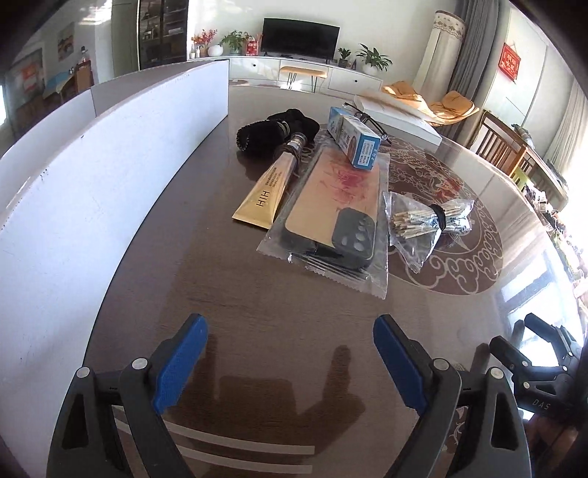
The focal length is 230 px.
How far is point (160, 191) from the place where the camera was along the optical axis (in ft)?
0.61

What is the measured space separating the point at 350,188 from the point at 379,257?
0.07 meters

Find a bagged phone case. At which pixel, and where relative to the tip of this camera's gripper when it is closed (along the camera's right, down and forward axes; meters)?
[336, 217], offset (0.038, -0.065, 0.041)

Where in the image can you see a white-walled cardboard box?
(85,177)

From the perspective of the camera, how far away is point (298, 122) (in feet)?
0.80

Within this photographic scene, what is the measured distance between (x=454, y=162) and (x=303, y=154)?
35.2cm

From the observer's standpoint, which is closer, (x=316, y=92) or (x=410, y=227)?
(x=410, y=227)

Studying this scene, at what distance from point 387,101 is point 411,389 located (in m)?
0.60

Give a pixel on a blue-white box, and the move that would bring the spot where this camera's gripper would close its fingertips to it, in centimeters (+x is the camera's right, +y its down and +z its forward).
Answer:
(355, 138), offset (7.3, -16.0, 8.1)

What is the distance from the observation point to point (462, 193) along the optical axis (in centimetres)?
27.0

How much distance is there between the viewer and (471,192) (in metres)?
0.28

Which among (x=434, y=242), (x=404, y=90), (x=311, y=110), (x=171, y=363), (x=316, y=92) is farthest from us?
(x=316, y=92)

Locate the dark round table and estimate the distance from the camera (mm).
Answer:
[206,279], 145 mm

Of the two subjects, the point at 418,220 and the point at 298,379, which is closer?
the point at 298,379

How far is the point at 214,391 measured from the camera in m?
0.11

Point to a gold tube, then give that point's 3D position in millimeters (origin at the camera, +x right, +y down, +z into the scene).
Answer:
(270, 188), at (-15, -59, 189)

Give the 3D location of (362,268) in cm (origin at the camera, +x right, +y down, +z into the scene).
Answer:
(5.5, 0.9, 16.1)

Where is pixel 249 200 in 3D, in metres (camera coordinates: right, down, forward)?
(-0.032, -0.046, 0.184)

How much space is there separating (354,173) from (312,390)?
0.649ft

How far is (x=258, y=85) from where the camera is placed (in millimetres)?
2156

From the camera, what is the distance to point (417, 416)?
102 mm

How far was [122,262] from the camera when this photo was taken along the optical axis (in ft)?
0.47
